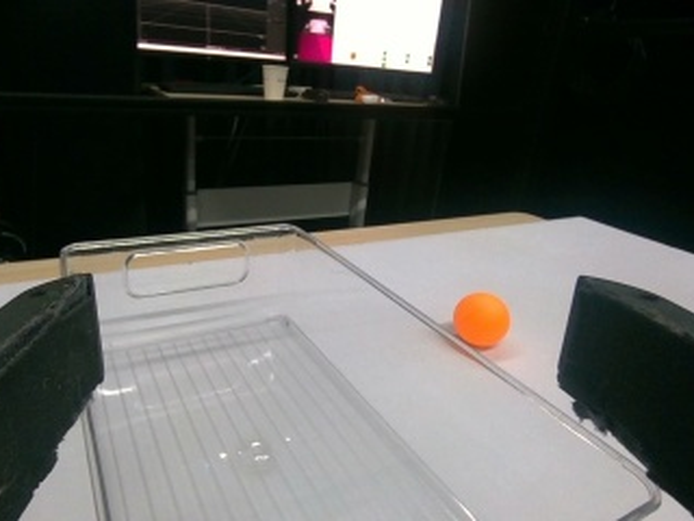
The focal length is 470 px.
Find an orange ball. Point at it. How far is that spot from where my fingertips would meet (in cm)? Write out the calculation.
Where the fingertips would meet: at (328, 292), depth: about 11.4 cm
Orange ball: at (482, 309), depth: about 34.5 cm
Ahead = object depth - fingertip depth = 34.5 - 11.4 = 23.1 cm
Right of the fingertips: about 13.3 cm
Down from the fingertips: about 2.8 cm
Total distance = sqrt(ahead^2 + right^2 + down^2) = sqrt(23.1^2 + 13.3^2 + 2.8^2) = 26.8 cm
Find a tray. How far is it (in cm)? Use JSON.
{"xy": [296, 404], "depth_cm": 28.6}
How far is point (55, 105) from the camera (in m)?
0.98
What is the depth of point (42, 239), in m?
1.47
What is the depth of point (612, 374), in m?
0.07
